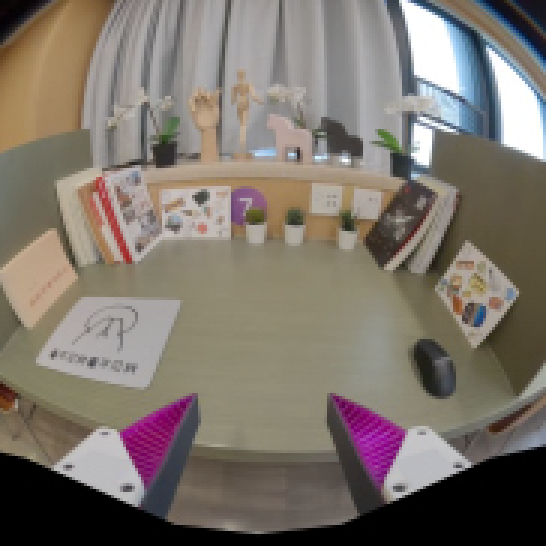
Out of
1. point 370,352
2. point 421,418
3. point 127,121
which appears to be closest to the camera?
point 421,418

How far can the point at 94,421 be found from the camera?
0.795ft

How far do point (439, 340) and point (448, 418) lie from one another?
17.0 centimetres

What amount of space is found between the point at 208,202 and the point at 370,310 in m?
0.50

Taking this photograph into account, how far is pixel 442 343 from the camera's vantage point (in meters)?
0.39

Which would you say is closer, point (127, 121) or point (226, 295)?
point (226, 295)

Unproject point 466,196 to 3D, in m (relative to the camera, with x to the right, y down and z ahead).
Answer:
(0.456, -0.191, 0.467)

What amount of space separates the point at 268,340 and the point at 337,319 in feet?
0.43

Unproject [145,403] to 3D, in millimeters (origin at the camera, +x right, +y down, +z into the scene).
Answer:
(-165, 167, 281)

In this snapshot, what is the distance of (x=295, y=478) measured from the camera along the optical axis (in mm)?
753

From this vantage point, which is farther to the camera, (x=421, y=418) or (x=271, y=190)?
(x=271, y=190)

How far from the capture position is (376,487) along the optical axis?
0.06 metres

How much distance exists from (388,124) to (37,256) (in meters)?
1.25

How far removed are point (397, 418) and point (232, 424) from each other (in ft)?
0.70

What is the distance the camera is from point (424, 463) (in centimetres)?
6.4

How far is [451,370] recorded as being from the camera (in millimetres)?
303

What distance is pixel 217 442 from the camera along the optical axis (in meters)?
0.25

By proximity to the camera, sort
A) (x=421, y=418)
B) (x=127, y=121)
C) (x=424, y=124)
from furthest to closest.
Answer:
(x=424, y=124), (x=127, y=121), (x=421, y=418)

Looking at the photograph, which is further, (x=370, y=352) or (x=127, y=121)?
(x=127, y=121)

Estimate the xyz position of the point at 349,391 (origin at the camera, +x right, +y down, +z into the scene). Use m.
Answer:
(0.105, 0.156, 0.316)

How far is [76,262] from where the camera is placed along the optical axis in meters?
0.59

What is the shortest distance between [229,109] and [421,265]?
86.2 centimetres

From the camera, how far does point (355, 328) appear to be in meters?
0.43
